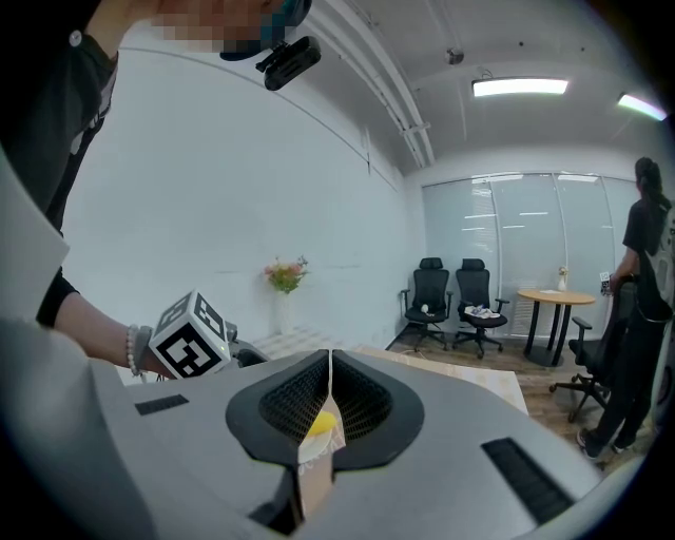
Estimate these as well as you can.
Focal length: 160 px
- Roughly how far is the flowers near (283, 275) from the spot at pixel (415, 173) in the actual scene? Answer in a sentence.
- The actual distance between the flowers near (283, 275) and the spot at pixel (415, 173) is close to 2.63 meters.
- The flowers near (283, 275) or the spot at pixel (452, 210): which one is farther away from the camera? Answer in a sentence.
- Of the two, the flowers near (283, 275) and the spot at pixel (452, 210), the farther is the spot at pixel (452, 210).
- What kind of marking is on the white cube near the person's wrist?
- The cube has black and white square marker patterns printed on its faces.
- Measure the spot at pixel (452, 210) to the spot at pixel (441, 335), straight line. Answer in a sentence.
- Between the spot at pixel (452, 210) and the spot at pixel (441, 335), the distance is 1.77 meters.
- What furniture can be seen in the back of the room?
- There are black office chairs and a round wooden-topped table with dark legs.
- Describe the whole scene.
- This is a fisheye view of a bright indoor room with white walls, a wooden-look floor and frosted glass panels at the back. A gripper fills the foreground, with someone's arms at the left, while a person in dark clothes stands at the right near office chairs and a small round table. A vase of flowers stands by the wall.
